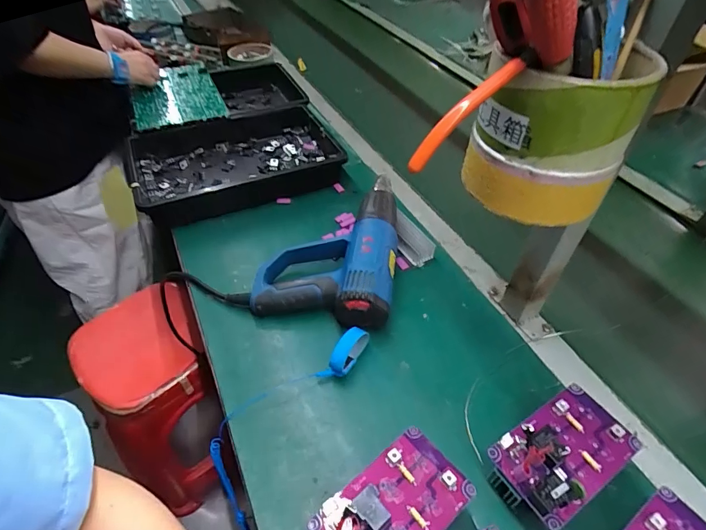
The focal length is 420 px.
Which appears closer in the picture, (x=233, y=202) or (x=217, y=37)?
(x=233, y=202)

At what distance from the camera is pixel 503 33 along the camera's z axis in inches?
12.37

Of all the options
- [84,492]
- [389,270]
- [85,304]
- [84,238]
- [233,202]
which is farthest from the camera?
[85,304]

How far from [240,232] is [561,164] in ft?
1.671

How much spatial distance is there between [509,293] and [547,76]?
1.147 ft

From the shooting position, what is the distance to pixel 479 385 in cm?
52.8

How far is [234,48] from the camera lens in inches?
40.00

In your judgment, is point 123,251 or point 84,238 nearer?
point 84,238

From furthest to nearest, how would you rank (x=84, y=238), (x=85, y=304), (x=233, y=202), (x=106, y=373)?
(x=85, y=304) > (x=84, y=238) > (x=106, y=373) > (x=233, y=202)

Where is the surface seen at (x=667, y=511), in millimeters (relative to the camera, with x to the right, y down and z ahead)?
(286, 224, 379)

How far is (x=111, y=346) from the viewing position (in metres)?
0.862

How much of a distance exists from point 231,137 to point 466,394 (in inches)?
25.79

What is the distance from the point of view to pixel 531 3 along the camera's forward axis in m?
0.249

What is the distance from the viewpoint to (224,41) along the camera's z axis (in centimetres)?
104.4

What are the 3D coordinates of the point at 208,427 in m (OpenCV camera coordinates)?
(-0.445, 0.504, 1.290)

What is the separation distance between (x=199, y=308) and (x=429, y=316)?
1.069ft

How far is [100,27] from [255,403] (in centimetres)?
83.7

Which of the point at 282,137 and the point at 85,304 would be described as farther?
the point at 85,304

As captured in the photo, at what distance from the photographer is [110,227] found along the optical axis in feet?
2.956

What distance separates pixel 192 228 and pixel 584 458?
62.9 cm

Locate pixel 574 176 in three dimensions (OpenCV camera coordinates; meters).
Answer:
(0.179, -0.071, 0.337)

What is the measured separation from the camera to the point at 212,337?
567 millimetres

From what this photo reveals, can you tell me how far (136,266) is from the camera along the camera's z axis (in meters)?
1.038
